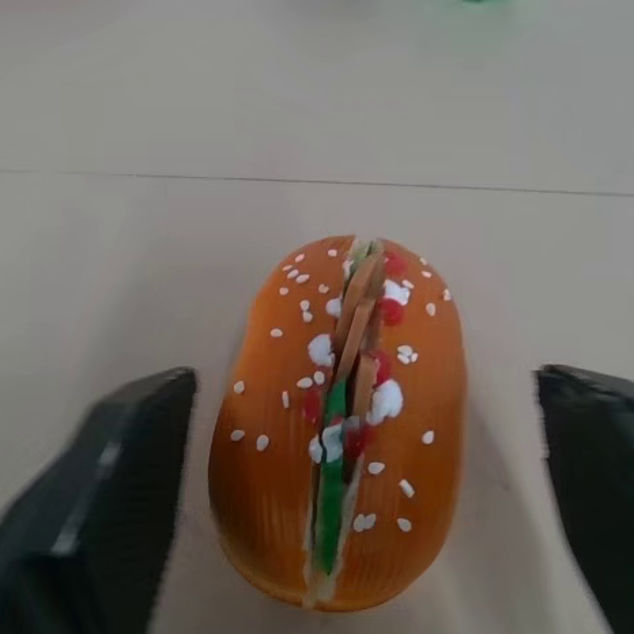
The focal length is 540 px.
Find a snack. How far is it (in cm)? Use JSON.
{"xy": [338, 442], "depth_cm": 8.8}
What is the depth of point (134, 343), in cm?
13.8
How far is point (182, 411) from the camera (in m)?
0.101
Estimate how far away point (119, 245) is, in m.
0.160
